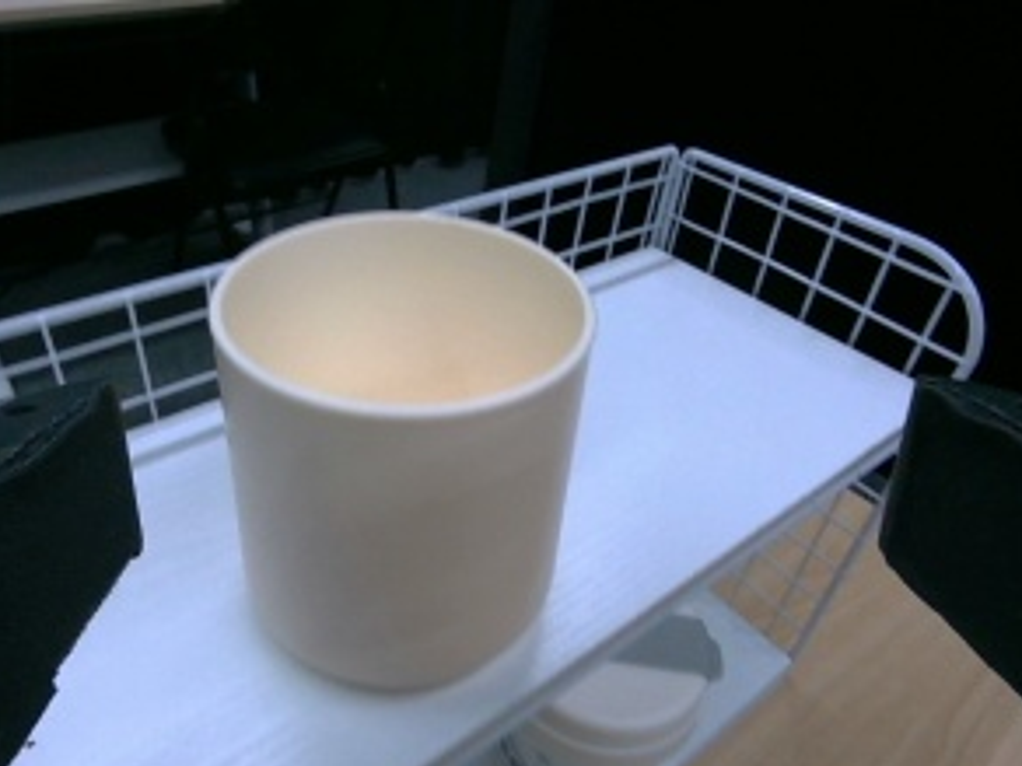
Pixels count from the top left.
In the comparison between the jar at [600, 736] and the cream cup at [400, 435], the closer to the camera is the cream cup.
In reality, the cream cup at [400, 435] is 7 cm wide.
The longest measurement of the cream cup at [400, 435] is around 12 cm.
